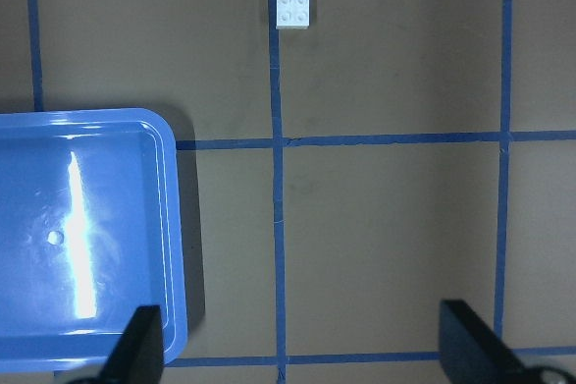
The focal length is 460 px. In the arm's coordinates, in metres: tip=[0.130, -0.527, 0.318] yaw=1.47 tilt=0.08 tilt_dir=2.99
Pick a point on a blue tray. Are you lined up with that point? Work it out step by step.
Blue tray: pixel (64, 241)
Where the gripper would land: (275, 193)
Gap right in the image ≈ -0.226 m
Gap up in the image ≈ -0.045 m
Image right, in the arm's axes = (cos(yaw), sin(yaw)) = (cos(1.47), sin(1.47)) = (0.101, 0.995)
Image up, in the arm's axes = (-sin(yaw), cos(yaw)) = (-0.995, 0.101)
Move = gap right * image right + gap up * image up = -0.226 * (0.101, 0.995) + (-0.045) * (-0.995, 0.101) = (0.022, -0.229) m
New position = tip + move = (0.130, -0.527) + (0.022, -0.229) = (0.152, -0.756) m
Distance to move = sqrt(0.022^2 + (-0.229)^2) = 0.230 m
Lined up (within 0.02 m)? 0.230 >= 0.02, so no
